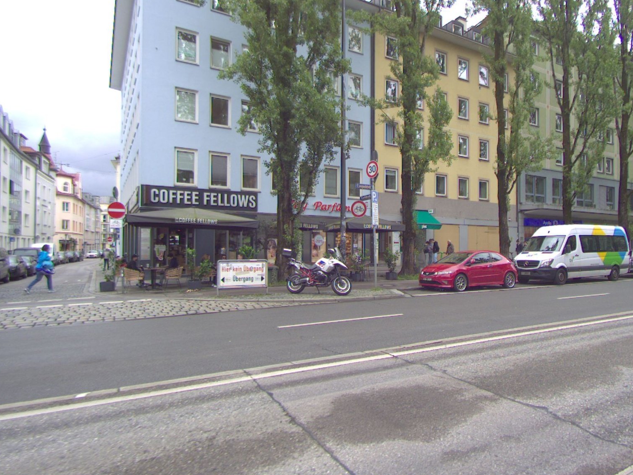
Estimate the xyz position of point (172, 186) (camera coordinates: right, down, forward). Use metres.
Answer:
(-7.11, -2.41, 20.75)

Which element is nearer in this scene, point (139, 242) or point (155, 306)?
point (155, 306)

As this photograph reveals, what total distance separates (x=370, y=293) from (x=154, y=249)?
14.2m

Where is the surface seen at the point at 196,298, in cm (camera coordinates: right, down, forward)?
(-326, 160, 1145)

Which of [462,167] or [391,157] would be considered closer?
[391,157]

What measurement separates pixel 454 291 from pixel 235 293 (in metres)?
6.82

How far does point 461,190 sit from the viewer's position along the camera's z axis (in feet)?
101

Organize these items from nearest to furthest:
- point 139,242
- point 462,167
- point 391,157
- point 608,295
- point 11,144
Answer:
point 608,295
point 139,242
point 391,157
point 462,167
point 11,144

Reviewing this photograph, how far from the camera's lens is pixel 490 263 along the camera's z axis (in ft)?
49.9

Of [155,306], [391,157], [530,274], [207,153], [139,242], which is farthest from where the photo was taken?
[391,157]

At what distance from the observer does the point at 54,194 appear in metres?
76.9

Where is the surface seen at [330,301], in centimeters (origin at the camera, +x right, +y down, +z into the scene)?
(39, 167, 1119)

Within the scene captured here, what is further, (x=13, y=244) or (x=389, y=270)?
(x=13, y=244)

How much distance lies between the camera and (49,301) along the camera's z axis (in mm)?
11080

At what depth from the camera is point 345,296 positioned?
11.9 metres

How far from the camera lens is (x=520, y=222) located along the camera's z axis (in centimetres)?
3297

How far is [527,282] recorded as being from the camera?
1610cm

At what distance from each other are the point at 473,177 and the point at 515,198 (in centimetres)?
510

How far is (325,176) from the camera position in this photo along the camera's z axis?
82.6 feet

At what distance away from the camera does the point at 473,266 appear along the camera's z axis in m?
14.8

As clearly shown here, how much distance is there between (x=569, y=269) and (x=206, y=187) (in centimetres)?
1759

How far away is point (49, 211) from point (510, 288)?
6913cm

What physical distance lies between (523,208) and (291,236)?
23973mm
